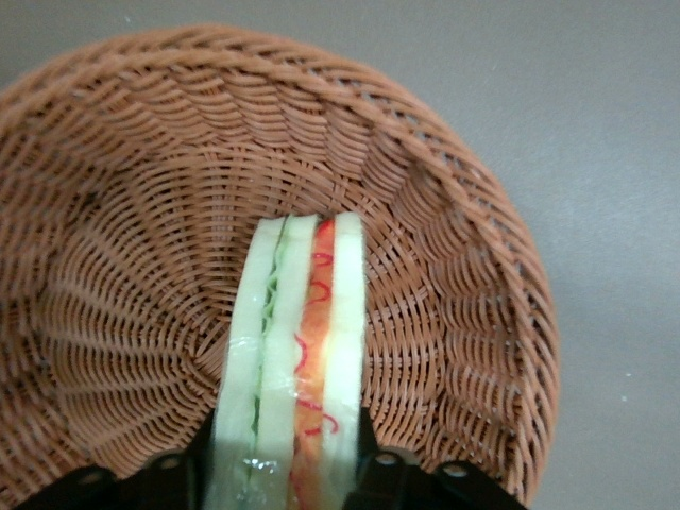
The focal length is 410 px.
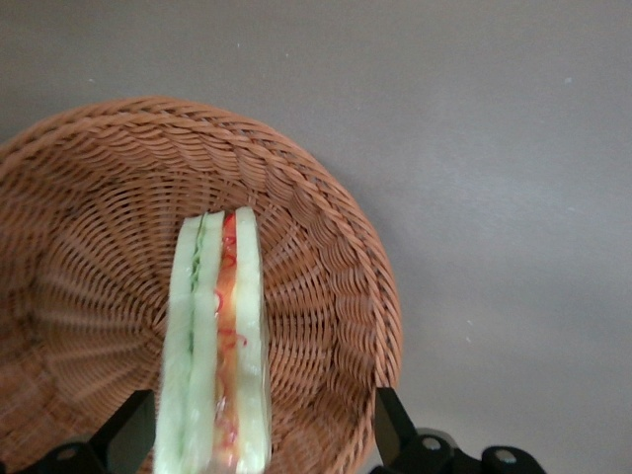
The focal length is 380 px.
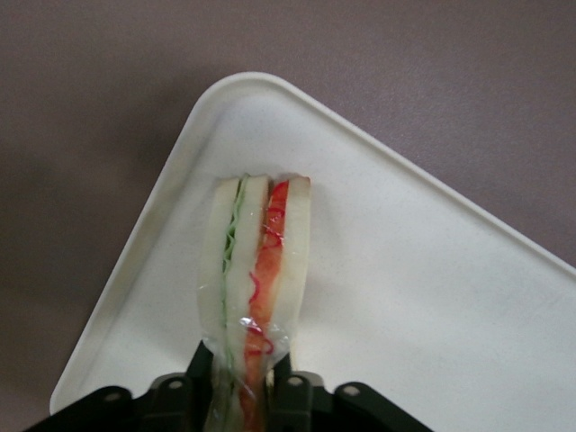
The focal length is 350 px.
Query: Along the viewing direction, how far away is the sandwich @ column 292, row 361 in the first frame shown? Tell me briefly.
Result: 135 millimeters or so.
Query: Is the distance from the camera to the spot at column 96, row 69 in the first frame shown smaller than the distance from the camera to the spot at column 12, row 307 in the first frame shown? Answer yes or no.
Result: yes
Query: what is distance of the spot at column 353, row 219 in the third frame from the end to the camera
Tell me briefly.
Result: 171 millimeters or so.
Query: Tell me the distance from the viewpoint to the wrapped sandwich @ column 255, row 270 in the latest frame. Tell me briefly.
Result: 141 millimeters or so.
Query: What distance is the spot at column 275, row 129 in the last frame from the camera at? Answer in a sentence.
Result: Its depth is about 183 millimeters.
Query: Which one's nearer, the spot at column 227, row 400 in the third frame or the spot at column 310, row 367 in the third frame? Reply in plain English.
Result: Closer: the spot at column 227, row 400 in the third frame
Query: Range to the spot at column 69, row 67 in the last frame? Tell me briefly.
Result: Maybe 179 millimeters.
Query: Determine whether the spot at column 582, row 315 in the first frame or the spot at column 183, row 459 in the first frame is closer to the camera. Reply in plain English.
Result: Closer: the spot at column 183, row 459 in the first frame
